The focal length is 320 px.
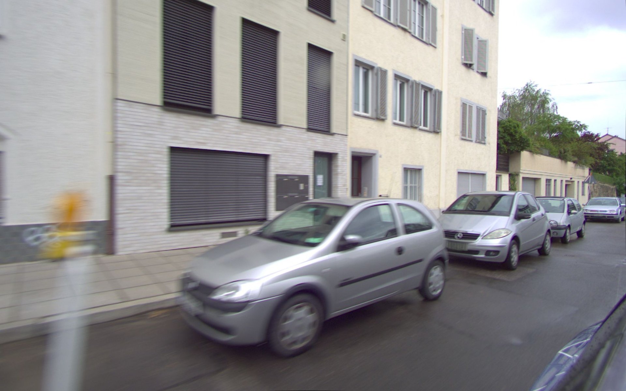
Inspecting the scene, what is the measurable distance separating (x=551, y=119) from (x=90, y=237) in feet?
111

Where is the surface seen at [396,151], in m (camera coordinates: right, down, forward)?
(3.28, -1.47, 12.14)

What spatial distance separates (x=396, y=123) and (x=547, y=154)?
19280mm

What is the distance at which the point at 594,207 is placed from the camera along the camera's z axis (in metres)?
18.5

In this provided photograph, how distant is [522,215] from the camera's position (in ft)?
22.5

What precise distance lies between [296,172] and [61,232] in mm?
5153

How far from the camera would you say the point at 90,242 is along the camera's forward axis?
19.7 feet

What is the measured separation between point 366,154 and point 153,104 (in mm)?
7283

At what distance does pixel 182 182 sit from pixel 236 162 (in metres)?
1.35

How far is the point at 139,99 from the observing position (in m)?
6.28

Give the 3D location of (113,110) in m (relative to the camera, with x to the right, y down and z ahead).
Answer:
(-3.65, -1.45, 6.04)

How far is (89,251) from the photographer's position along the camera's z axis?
232 inches

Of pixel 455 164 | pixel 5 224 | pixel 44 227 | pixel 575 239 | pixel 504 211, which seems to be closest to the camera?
pixel 5 224

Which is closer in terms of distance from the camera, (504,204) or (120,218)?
(120,218)

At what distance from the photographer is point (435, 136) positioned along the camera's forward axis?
548 inches

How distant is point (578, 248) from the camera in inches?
353

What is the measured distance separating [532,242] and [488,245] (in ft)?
5.34

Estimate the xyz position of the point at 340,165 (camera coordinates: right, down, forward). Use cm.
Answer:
(96, -79, 989)

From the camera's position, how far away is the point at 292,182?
863 cm

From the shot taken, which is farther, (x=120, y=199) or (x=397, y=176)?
(x=397, y=176)

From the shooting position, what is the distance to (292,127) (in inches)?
340

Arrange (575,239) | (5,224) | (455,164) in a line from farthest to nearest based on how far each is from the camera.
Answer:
(455,164)
(575,239)
(5,224)

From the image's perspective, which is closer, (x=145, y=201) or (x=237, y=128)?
(x=145, y=201)
